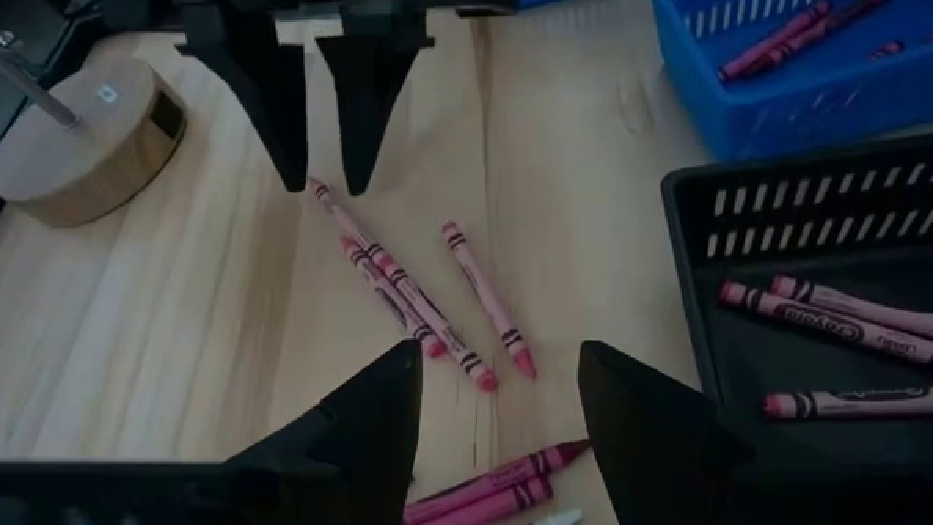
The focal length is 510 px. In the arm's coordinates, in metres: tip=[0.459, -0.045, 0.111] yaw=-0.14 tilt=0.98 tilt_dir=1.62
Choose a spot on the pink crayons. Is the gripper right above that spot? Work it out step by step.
Pink crayons: at (426, 313)
Spot straight below the gripper: (560, 483)
Error right in the image ≈ -0.053 m
Error up in the image ≈ 0.077 m
Image right, in the arm's axes = (cos(yaw), sin(yaw)) = (cos(-0.14), sin(-0.14)) = (0.990, -0.140)
Image up, in the arm's axes = (-sin(yaw), cos(yaw)) = (0.140, 0.990)
Move = error right × image right + error up × image up = -0.053 × (0.990, -0.140) + 0.077 × (0.140, 0.990) = (-0.042, 0.084) m
New position = tip + move = (0.459, -0.045) + (-0.042, 0.084) = (0.417, 0.039) m
Distance to move = √((-0.042)² + 0.084²) = 0.094 m
Lined up (within 0.02 m)? 0.094 ≥ 0.02, so no
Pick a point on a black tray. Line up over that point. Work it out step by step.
Black tray: at (833, 313)
Spot straight below the gripper: (560, 483)
Error right in the image ≈ 0.109 m
Error up in the image ≈ 0.052 m
Image right, in the arm's axes = (cos(yaw), sin(yaw)) = (cos(-0.14), sin(-0.14)) = (0.990, -0.140)
Image up, in the arm's axes = (-sin(yaw), cos(yaw)) = (0.140, 0.990)
Move = error right × image right + error up × image up = 0.109 × (0.990, -0.140) + 0.052 × (0.140, 0.990) = (0.115, 0.036) m
New position = tip + move = (0.459, -0.045) + (0.115, 0.036) = (0.574, -0.009) m
Distance to move = √(0.115² + 0.036²) = 0.121 m
Lined up already (within 0.02 m)? 0.121 ≥ 0.02, so no
